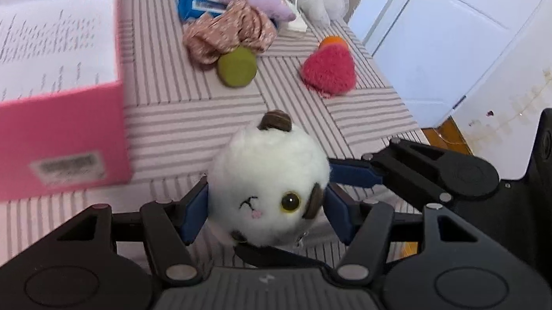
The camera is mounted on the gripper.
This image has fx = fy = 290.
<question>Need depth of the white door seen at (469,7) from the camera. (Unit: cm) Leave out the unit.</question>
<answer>73.4</answer>
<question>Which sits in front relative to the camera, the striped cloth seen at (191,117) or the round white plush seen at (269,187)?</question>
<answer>round white plush</answer>
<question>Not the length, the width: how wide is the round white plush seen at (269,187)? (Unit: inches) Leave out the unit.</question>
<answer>2.9</answer>
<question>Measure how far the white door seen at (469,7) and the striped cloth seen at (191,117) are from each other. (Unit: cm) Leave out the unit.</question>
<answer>94.8</answer>
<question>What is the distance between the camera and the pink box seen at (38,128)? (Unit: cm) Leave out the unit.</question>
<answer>11.8</answer>
